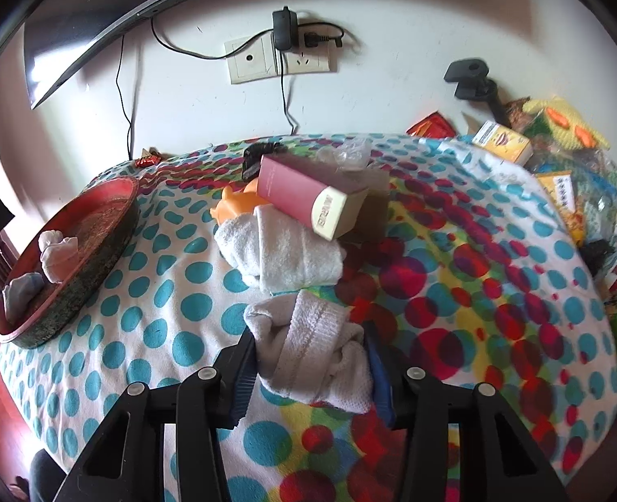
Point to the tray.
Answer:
(89, 263)

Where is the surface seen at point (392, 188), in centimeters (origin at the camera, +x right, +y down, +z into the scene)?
(8.7, -6.5, 24.4)

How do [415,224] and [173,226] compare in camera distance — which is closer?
[415,224]

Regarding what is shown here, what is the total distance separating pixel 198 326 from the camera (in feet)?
0.49

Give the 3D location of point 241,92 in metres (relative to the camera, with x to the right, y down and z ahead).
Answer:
(-0.118, -0.279, 0.364)

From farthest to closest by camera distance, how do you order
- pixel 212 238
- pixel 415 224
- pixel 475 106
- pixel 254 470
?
pixel 475 106 → pixel 212 238 → pixel 415 224 → pixel 254 470

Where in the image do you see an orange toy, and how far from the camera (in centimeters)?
(235, 202), 17.2 centimeters

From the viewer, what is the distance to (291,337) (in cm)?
9.6

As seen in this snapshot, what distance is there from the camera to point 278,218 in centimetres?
14.6

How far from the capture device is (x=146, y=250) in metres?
0.22

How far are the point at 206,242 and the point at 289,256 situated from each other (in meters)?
0.11

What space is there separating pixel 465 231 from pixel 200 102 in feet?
1.52

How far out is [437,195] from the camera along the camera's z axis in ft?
0.77

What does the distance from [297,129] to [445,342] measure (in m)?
0.41

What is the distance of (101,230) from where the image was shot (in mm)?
272

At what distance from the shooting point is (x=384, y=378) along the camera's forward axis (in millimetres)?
72

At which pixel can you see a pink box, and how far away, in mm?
(308, 194), 134 mm

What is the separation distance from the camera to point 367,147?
0.24 meters

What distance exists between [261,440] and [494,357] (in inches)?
5.47

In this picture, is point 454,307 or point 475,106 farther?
point 475,106
